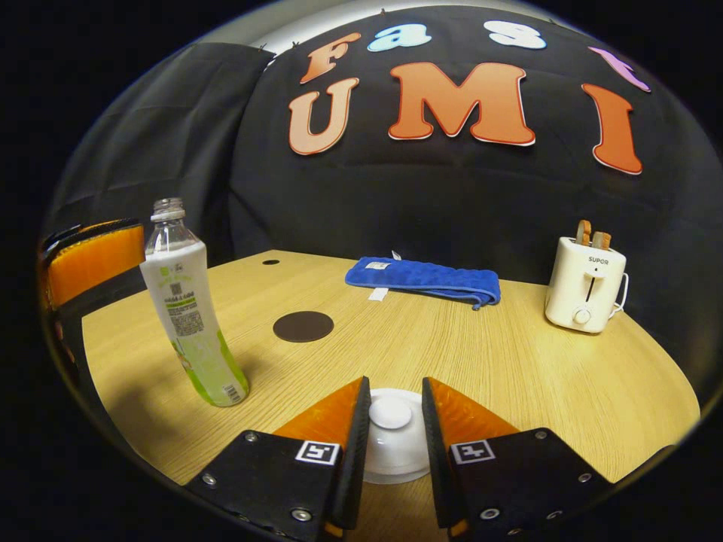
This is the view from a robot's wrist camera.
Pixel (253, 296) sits 460 mm from the camera.
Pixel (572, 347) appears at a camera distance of 222 mm.
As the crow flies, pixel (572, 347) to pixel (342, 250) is 642 mm.
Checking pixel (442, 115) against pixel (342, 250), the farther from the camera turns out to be pixel (342, 250).
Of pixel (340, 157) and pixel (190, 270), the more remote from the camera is pixel (340, 157).
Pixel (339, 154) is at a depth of 605 mm.
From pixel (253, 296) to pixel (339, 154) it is 478 mm.
